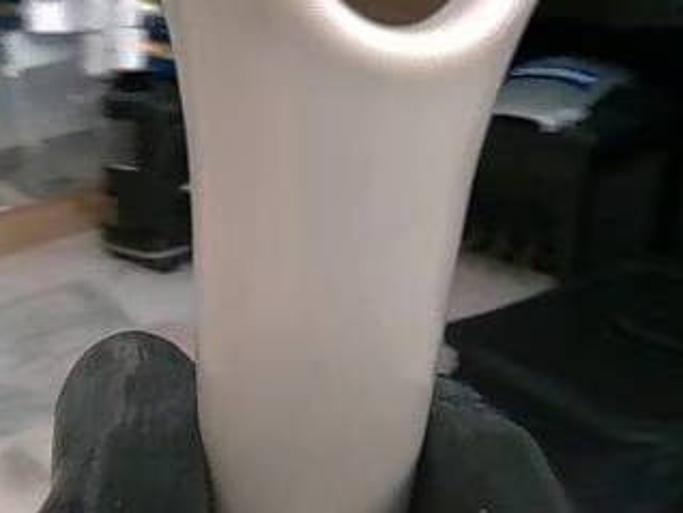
### Find the distance between the spot at (196, 488) and the spot at (445, 121). Report lengths in cm.
The spot at (445, 121) lies at a distance from the spot at (196, 488) of about 3.6 cm.

### Find the distance between the spot at (170, 466) and the camera. Report lengths in cm.
Looking through the camera, the spot at (170, 466) is about 7.3 cm away.

### Could you estimate how far the spot at (295, 153) is from the camera, in cm?
The spot at (295, 153) sits 6.3 cm from the camera.

### How far apart, point to point, are the spot at (125, 494) and the spot at (170, 466), in cm?
The distance from the spot at (125, 494) to the spot at (170, 466) is 0.6 cm.

### Depth to the spot at (125, 494), please. Report lengths in cm.
The spot at (125, 494) appears at a camera distance of 6.8 cm.

